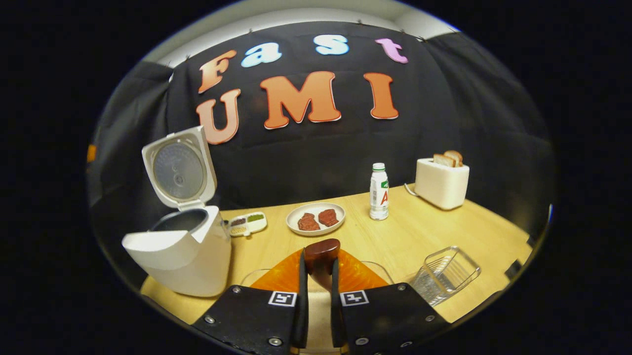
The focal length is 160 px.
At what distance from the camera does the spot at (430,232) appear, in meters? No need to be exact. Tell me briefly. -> The depth of the spot at (430,232) is 0.32 m.
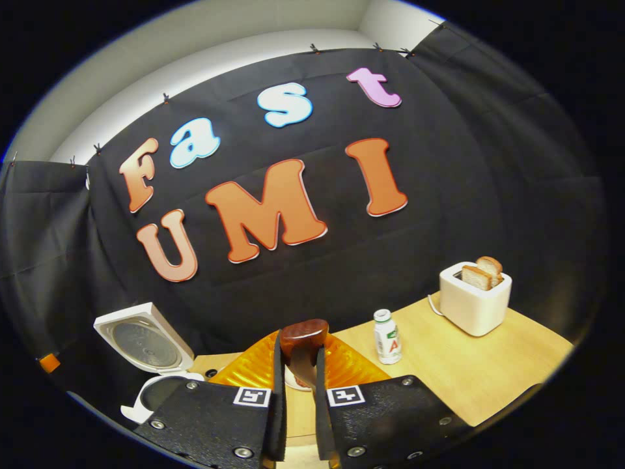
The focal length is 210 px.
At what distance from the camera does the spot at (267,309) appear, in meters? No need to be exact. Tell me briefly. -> The depth of the spot at (267,309) is 0.74 m.
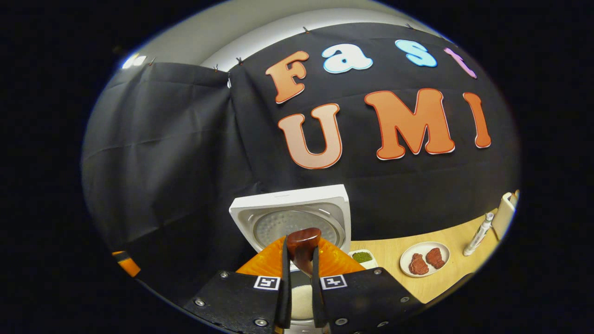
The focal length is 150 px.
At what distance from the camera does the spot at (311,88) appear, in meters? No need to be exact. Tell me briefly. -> The depth of the spot at (311,88) is 0.63 m.
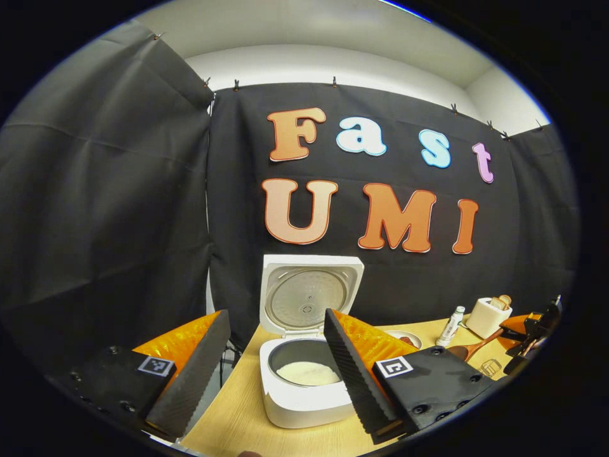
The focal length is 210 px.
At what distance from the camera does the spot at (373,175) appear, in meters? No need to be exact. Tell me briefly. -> The depth of the spot at (373,175) is 0.85 m.
